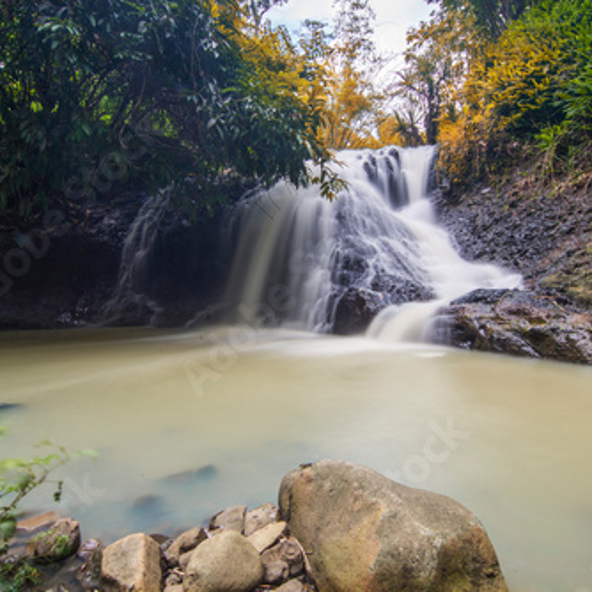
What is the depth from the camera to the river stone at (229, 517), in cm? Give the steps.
Opposite edges: (210, 519), (245, 519)
True size across the view ≈ 11.5 cm
Apparent size = 245 - 210 = 35 px
Focal length ≈ 410 px
Distance = focal length × true size / apparent size = 410 × 11.5 / 35 = 134.7 cm
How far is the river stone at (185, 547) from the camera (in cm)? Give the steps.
Opposite edges: (165, 563), (204, 528)
True size across the view ≈ 15.5 cm
Apparent size = √((204 - 165)² + (563 - 528)²) = 52 px
Distance = focal length × true size / apparent size = 410 × 15.5 / 52 = 122.2 cm
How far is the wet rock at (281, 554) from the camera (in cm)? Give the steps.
Opposite edges: (261, 556), (303, 556)
True size across the view ≈ 12.2 cm
Apparent size = 303 - 261 = 42 px
Distance = focal length × true size / apparent size = 410 × 12.2 / 42 = 119.1 cm
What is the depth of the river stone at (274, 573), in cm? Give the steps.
Opposite edges: (264, 572), (289, 572)
True size across the view ≈ 6.9 cm
Apparent size = 289 - 264 = 25 px
Distance = focal length × true size / apparent size = 410 × 6.9 / 25 = 113.2 cm
